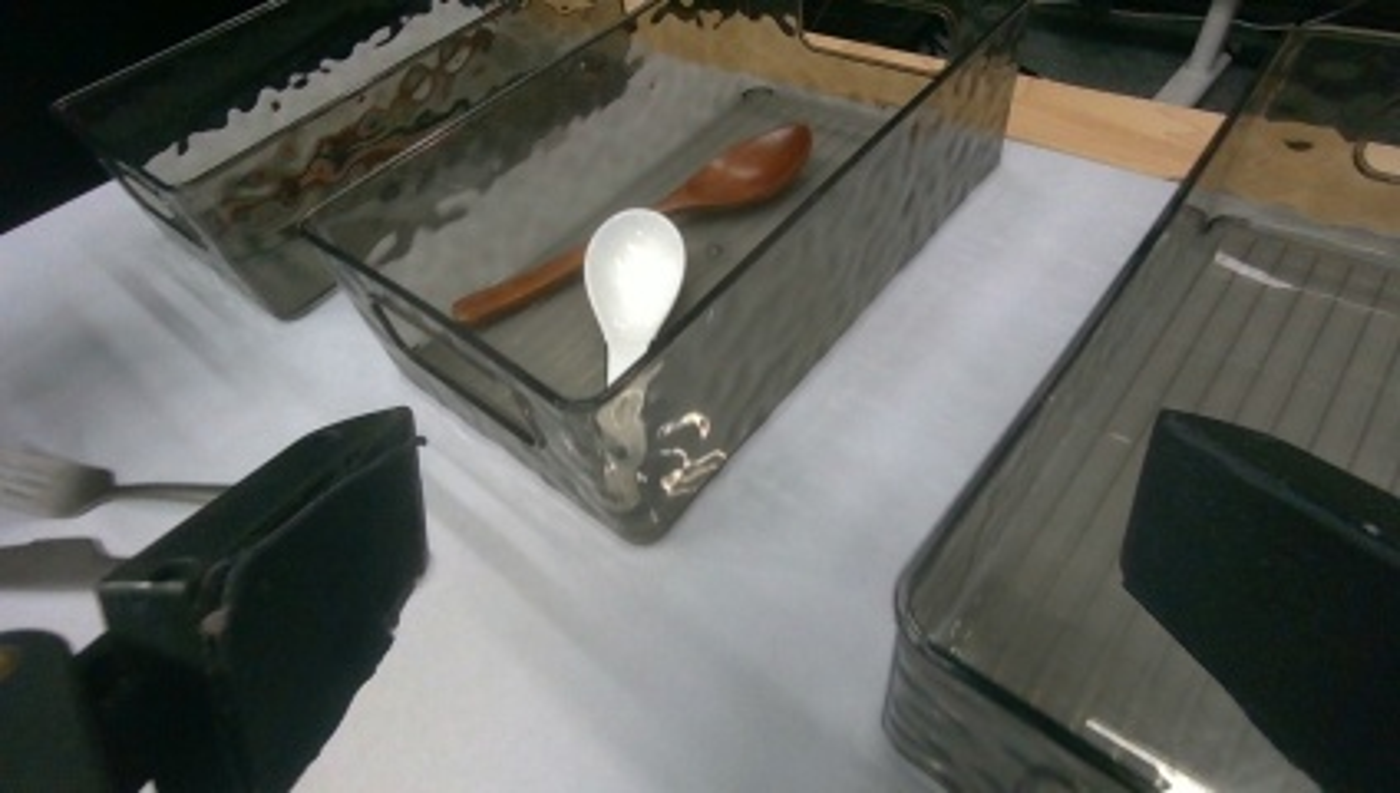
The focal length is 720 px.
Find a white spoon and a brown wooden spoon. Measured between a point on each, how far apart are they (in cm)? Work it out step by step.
White spoon: at (635, 259), depth ≈ 29.6 cm
Brown wooden spoon: at (754, 170), depth ≈ 32.4 cm
Difference across the image ≈ 6.9 cm
Depth difference = 32.4 - 29.6 = 2.8 cm
Total distance = √(difference across the image² + depth difference²) = √(6.9² + 2.8²) = 7.4 cm
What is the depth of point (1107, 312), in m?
0.171
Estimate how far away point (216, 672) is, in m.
0.054
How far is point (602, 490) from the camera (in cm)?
21.0
